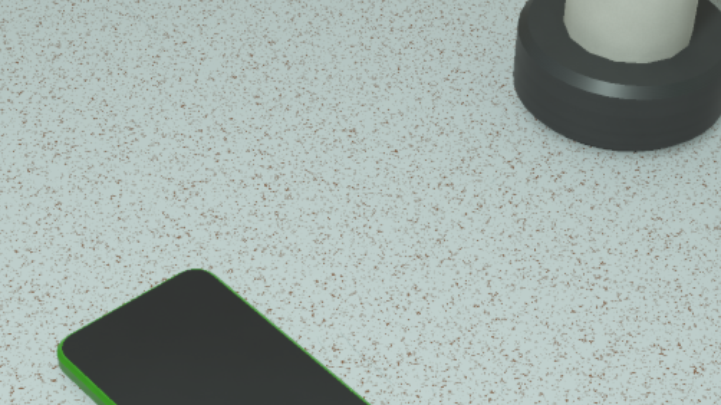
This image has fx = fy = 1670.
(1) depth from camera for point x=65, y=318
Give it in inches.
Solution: roughly 24.8 inches
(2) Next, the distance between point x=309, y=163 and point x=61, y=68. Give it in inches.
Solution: roughly 5.0 inches
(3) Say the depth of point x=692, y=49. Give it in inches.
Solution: roughly 27.8 inches
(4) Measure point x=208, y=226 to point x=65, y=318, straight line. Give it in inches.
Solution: roughly 2.8 inches
